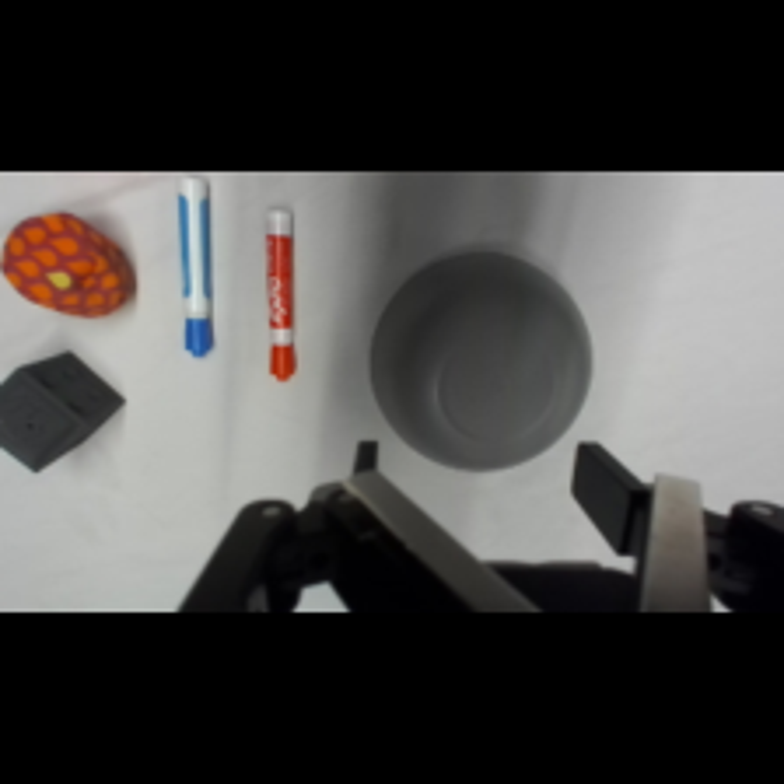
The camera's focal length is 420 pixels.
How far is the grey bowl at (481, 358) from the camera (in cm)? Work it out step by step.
Actual size ≈ 16.0 cm
Edge pixels: (404, 285), (557, 438)
Apparent size = sqrt((557 - 404)^2 + (438 - 285)^2) = 216 px
Depth = focal length * actual size / apparent size = 420 * 16.0 / 216 = 31.1 cm
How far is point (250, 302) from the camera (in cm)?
32.3
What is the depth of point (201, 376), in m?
0.337
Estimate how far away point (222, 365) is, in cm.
33.5
